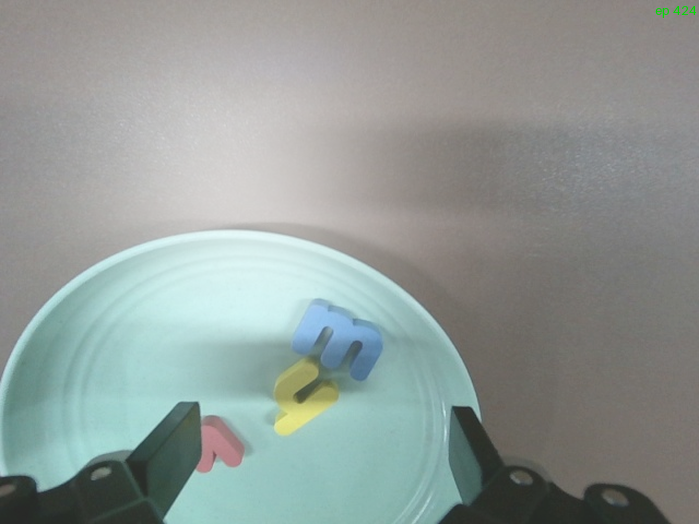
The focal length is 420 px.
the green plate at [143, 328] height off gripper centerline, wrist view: 34 mm up
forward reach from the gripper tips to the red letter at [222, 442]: 25 mm
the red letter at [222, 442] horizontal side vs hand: Left
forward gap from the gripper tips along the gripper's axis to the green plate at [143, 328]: 21 mm
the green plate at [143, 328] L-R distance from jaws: 80 mm left
